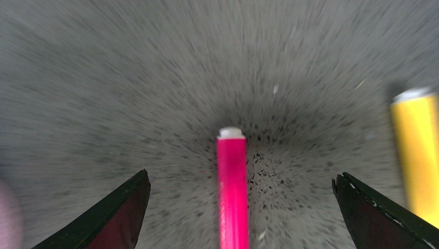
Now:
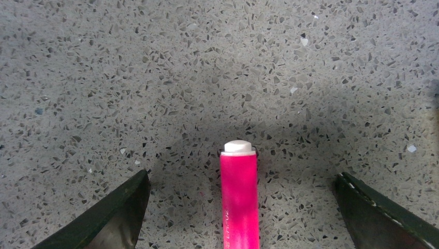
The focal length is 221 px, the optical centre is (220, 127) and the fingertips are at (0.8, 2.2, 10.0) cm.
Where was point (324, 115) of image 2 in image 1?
[299, 110]
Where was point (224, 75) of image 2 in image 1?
[222, 79]
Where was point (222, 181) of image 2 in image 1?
[219, 160]
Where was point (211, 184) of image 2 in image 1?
[210, 164]
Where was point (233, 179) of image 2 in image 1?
[226, 157]
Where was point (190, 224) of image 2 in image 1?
[194, 196]
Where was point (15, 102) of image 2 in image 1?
[61, 100]
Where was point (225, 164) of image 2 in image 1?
[220, 146]
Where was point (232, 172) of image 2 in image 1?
[225, 152]
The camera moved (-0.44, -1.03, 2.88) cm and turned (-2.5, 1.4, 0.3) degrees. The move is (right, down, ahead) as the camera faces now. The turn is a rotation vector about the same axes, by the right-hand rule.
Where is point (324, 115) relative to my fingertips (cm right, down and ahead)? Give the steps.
Match in image 1: (299, 110)
Lens distortion: small
With the camera's turn undone = (299, 110) rotated by (2.5, -1.4, -0.3) degrees = (293, 100)
Disparity in x = 293 - 324 = -31 px
Pixels from centre = 293 - 220 = 73 px
Depth = (focal length * move right - pixels from centre * move ahead) / disparity = (221 * (-0.44) - 73 * 2.88) / (-31) = (-97.24 - 210.24) / (-31) = -307.48 / (-31) = 9.9 cm
Right of the camera = (x - centre x) * depth / focal length = (324 - 220) * 9.9 / 221 = 4.7 cm
Down from the camera = (y - centre y) * depth / focal length = (115 - 127) * 9.9 / 221 = -0.5 cm
From the fingertips = (right, down, depth) - fingertips = (4.7, -0.5, 9.9) - (0.8, 2.2, 10.0) = (3.9, -2.7, -0.1) cm
Between the fingers? no
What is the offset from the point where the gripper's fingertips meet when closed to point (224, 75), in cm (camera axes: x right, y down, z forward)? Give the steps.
Match in image 1: (222, 79)
Lens distortion: small
With the camera's turn undone = (222, 79) rotated by (2.5, -1.4, -0.3) degrees = (216, 69)
Disparity in x = 216 - 224 = -8 px, too small to triangulate
Depth by eye ≈ 10.3 cm
Right of the camera = (x - centre x) * depth / focal length = (224 - 220) * 10.3 / 221 = 0.2 cm
Down from the camera = (y - centre y) * depth / focal length = (75 - 127) * 10.3 / 221 = -2.4 cm
From the fingertips = (right, down, depth) - fingertips = (0.2, -2.4, 10.3) - (0.8, 2.2, 10.0) = (-0.6, -4.6, 0.3) cm
Between the fingers? no
